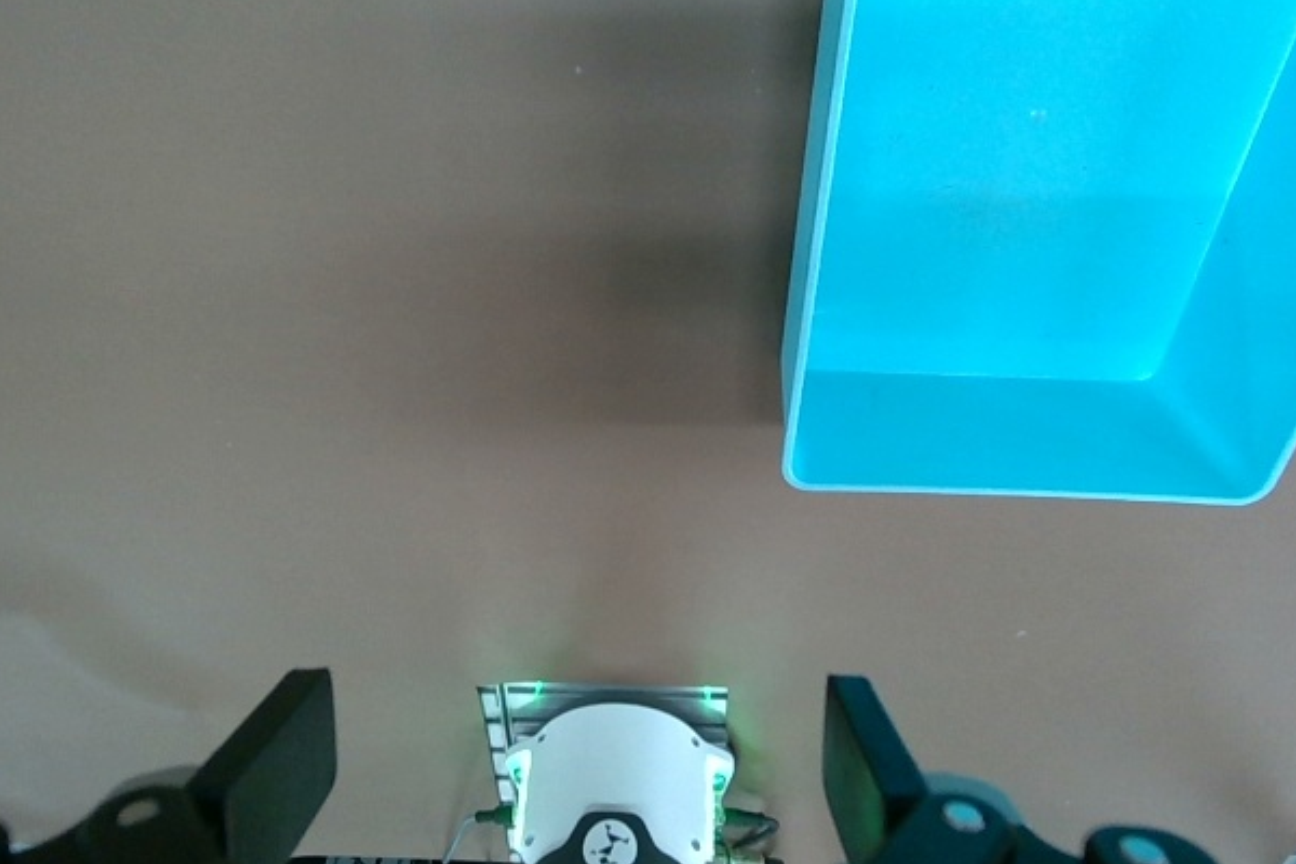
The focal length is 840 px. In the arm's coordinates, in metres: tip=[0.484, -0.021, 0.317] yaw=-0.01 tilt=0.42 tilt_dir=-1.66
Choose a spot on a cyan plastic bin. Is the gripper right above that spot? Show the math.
Cyan plastic bin: pixel (1061, 271)
Where the gripper would land: (637, 193)
Gap right in the image: about 0.230 m
Gap up in the image: about -0.041 m
Image right, in the arm's axes = (cos(yaw), sin(yaw)) = (cos(-0.01), sin(-0.01)) = (1.000, -0.010)
Image up, in the arm's axes = (-sin(yaw), cos(yaw)) = (0.010, 1.000)
Move = gap right * image right + gap up * image up = 0.230 * (1.000, -0.010) + (-0.041) * (0.010, 1.000) = (0.230, -0.043) m
Goal = tip + move = (0.484, -0.021) + (0.230, -0.043) = (0.714, -0.064) m
Distance to move = sqrt(0.230^2 + (-0.043)^2) = 0.234 m
Lined up (within 0.02 m)? 0.234 >= 0.02, so no
